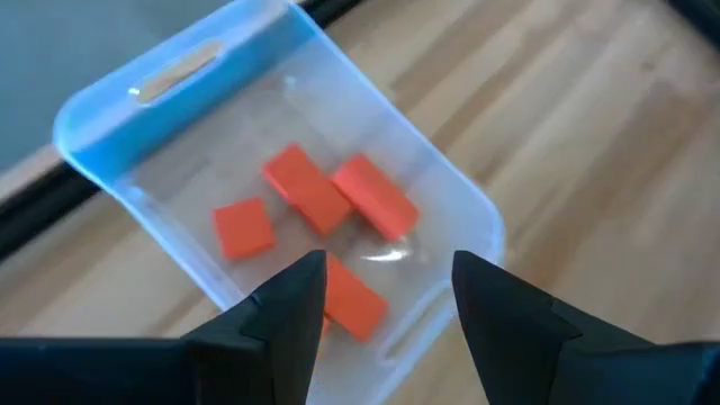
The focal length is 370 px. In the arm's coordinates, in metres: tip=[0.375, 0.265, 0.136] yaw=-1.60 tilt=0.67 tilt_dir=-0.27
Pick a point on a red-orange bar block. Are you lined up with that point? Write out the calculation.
Red-orange bar block: at (378, 198)
Spot straight below the gripper: (342, 295)
Error right in the image ~ 0.022 m
Error up in the image ~ 0.063 m
Image right, in the arm's axes = (cos(yaw), sin(yaw)) = (cos(-1.60), sin(-1.60)) = (-0.029, -1.000)
Image up, in the arm's axes = (-sin(yaw), cos(yaw)) = (1.000, -0.029)
Move = error right * image right + error up * image up = 0.022 * (-0.029, -1.000) + 0.063 * (1.000, -0.029) = (0.062, -0.024) m
Goal = tip + move = (0.375, 0.265) + (0.062, -0.024) = (0.437, 0.241) m
Distance to move = sqrt(0.062**2 + (-0.024)**2) = 0.066 m
Lined up (within 0.02 m)? 0.066 >= 0.02, so no
